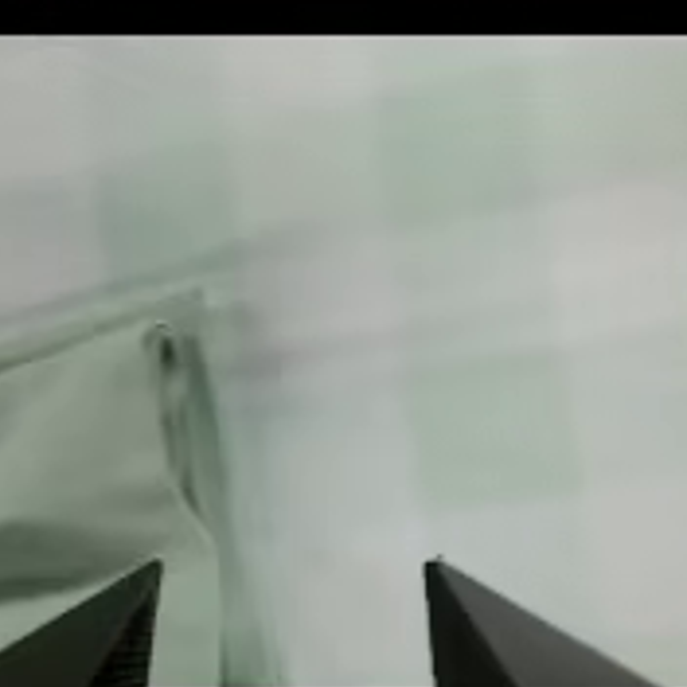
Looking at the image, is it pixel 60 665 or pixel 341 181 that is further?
pixel 341 181

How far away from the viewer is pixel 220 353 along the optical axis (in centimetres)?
25.5

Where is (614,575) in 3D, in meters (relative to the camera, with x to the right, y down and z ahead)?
(0.070, 0.060, 0.233)

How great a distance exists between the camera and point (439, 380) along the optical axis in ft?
0.804

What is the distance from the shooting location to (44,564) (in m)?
0.254

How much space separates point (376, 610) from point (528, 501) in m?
0.051

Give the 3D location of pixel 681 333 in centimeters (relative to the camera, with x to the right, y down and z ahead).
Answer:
(8.7, -0.2, 23.7)

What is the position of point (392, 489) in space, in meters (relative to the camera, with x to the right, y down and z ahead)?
(0.013, 0.040, 0.244)

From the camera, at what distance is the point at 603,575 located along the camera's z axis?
23.3 centimetres

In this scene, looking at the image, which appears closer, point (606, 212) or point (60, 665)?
point (60, 665)

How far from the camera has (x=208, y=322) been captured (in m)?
0.257

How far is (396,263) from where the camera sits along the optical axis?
250 millimetres

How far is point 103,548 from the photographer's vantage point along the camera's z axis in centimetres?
25.3

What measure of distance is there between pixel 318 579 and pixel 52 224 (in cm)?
13.2

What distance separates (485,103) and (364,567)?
13.2cm

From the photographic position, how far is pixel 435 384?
0.245 m

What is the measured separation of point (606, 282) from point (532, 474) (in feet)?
0.177

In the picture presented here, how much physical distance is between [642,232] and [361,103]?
0.276ft

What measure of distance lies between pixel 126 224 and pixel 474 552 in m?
0.137

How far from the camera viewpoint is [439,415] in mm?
244

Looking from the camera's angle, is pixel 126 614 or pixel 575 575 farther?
pixel 575 575
